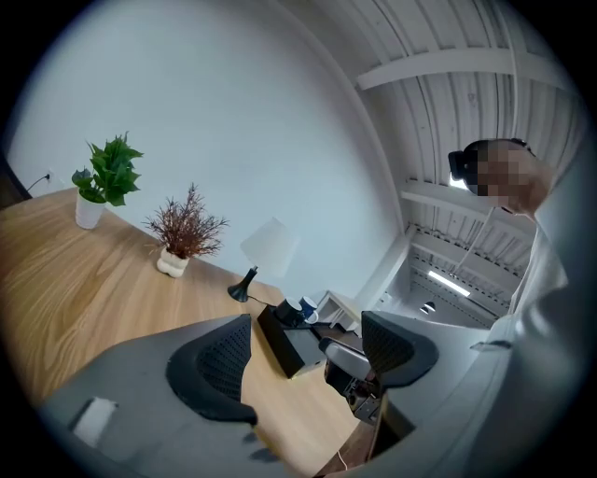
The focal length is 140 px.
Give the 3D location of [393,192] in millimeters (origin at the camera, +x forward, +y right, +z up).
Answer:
(1814, 1387, 695)

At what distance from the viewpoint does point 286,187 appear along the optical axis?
1.109 metres

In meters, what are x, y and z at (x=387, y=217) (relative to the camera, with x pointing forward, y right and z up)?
(2.040, 1.413, 0.362)

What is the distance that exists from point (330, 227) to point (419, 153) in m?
1.640

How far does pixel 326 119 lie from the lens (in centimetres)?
102.9

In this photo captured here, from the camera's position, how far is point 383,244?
89.91 inches

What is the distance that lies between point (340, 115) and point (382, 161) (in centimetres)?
83.0

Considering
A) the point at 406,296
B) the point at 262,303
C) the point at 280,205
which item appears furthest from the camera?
the point at 406,296

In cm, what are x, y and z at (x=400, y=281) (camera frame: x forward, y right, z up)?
(334.3, 280.2, -116.9)

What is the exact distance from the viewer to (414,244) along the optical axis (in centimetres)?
243.0

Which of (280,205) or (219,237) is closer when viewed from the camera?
(219,237)

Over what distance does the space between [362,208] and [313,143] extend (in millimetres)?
992

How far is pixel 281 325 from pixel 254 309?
0.580 ft

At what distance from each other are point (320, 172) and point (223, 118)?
88.4 cm

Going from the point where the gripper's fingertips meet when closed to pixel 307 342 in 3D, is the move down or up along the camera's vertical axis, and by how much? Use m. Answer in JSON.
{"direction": "down", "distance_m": 0.333}

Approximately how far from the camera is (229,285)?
0.593 m

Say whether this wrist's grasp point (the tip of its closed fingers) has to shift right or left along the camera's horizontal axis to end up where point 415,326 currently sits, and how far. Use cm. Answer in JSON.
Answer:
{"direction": "right", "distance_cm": 5.1}

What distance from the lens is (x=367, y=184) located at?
1552 mm

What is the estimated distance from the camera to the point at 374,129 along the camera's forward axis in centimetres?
120.3

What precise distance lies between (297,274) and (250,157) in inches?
47.77

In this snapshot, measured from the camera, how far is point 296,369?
0.327 m

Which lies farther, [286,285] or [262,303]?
[286,285]

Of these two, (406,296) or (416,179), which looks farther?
(406,296)

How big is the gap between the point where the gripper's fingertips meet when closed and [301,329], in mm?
508

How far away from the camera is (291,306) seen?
47.4 centimetres

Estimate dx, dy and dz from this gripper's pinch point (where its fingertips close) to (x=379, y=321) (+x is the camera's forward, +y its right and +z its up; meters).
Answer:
(-0.041, 0.038, 0.005)

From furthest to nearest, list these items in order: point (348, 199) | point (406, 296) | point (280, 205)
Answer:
point (406, 296) > point (348, 199) > point (280, 205)
